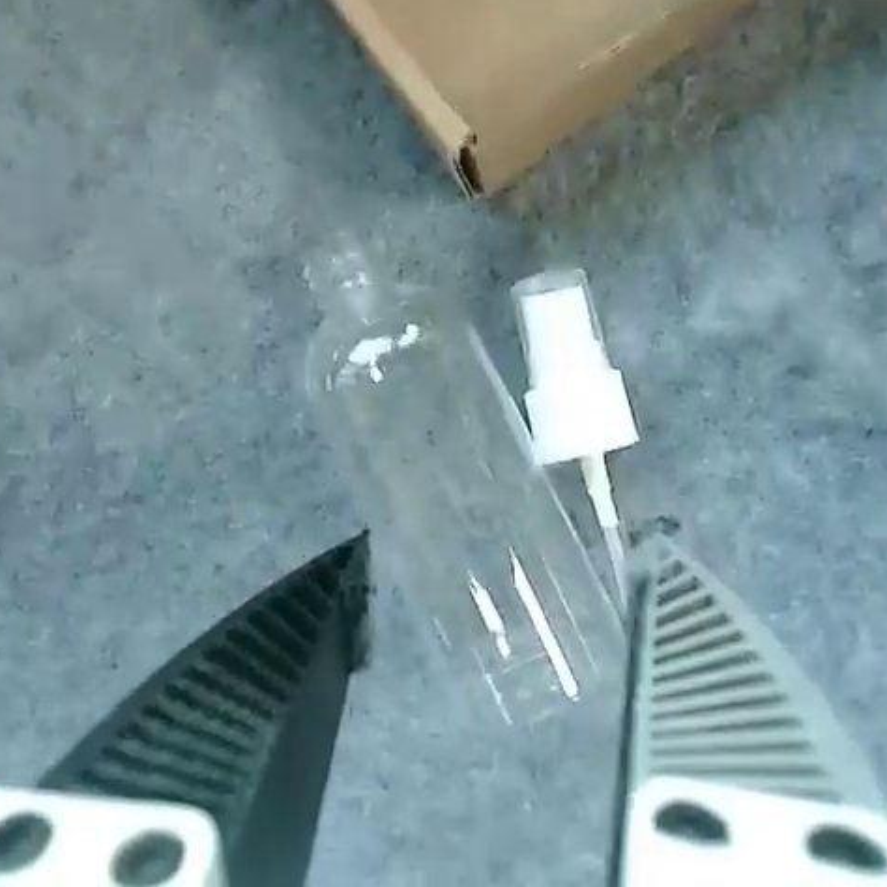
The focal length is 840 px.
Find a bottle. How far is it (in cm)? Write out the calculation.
Location: (466, 521)
Opposite edges: (331, 250), (561, 708)
Size in pixels = √((561 - 331)² + (708 - 250)²) = 513 px
Real size ≈ 12.6 cm
Depth = focal length · real size / size in pixels = 840 · 12.6 / 513 = 20.6 cm
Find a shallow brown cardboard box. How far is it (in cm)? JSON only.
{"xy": [500, 72], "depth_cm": 19.9}
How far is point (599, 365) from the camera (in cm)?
18.7
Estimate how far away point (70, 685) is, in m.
0.231
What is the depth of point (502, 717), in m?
0.209
